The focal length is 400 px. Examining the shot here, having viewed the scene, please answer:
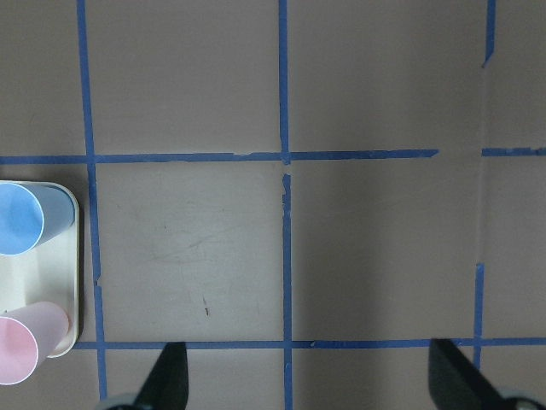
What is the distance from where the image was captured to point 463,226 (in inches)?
19.30

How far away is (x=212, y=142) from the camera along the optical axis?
0.479 m

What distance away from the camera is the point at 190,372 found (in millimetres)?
517

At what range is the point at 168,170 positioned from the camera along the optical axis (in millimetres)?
484

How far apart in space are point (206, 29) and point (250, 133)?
129 millimetres

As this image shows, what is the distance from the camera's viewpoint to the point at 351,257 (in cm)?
49.6

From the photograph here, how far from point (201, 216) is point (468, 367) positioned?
41.0cm

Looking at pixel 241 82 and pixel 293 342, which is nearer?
pixel 241 82

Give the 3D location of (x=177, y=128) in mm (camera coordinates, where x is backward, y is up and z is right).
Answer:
(-477, 91, -122)

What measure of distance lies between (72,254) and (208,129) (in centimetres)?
23.0

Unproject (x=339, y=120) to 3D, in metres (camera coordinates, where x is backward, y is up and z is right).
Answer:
(-0.474, 0.100, 0.070)

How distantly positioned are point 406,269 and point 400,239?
39mm

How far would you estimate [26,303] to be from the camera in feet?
1.653

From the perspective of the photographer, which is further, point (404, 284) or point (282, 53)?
point (404, 284)

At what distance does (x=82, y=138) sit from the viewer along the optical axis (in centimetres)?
48.0

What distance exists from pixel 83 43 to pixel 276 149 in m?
0.257

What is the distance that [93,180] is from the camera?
48.7 cm

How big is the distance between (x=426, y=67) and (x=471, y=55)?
54 millimetres

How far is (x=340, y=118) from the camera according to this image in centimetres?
47.3

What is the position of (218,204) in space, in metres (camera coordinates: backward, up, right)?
(-0.489, 0.000, -0.075)
